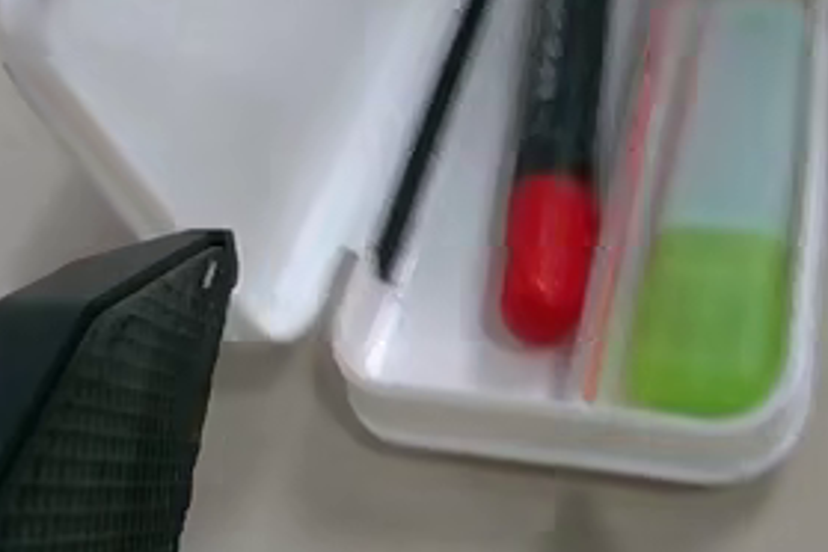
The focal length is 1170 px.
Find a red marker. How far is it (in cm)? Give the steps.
Location: (550, 230)
Endpoints: (519, 128), (596, 134)
Span in pixels = sqrt((596 - 519)**2 + (134 - 128)**2) = 77 px
Real span ~ 1.6 cm
Depth = focal length * real span / span in pixels = 1170 * 1.6 / 77 = 24.3 cm
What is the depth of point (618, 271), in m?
0.225
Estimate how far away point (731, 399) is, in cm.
19.8
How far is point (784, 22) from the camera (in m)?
0.266
